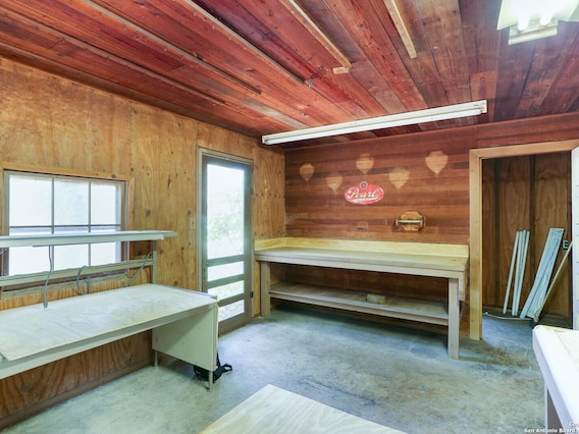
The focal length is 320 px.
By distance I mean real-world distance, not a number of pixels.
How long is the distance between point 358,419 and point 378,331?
2.82 metres

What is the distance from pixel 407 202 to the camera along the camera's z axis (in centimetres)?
401

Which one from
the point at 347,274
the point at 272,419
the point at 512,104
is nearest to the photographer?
the point at 272,419

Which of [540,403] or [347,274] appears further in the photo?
[347,274]

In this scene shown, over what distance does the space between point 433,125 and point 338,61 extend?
1994 millimetres

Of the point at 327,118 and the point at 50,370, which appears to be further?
the point at 327,118

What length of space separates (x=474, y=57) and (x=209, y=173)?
2.68 m

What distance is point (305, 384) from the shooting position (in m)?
2.65

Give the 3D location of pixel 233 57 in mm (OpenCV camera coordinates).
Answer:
(-364, -1041, 2083)

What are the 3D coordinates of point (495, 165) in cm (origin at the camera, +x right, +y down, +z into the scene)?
(307, -77, 479)

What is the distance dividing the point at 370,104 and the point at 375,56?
2.88ft

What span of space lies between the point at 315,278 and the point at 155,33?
3.63 m

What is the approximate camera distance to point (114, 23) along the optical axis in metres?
1.72

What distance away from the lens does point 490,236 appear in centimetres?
481

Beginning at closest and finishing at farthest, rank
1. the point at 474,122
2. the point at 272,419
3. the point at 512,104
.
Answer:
the point at 272,419 → the point at 512,104 → the point at 474,122

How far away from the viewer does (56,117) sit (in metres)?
2.35

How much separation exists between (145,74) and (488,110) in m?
3.06

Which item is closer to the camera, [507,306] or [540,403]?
[540,403]

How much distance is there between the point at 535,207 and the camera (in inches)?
179

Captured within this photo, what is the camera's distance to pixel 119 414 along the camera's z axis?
2.22 meters

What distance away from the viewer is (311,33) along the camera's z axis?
70.2 inches

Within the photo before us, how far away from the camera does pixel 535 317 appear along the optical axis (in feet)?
13.4

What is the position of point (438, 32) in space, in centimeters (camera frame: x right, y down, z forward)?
(83, -103, 179)
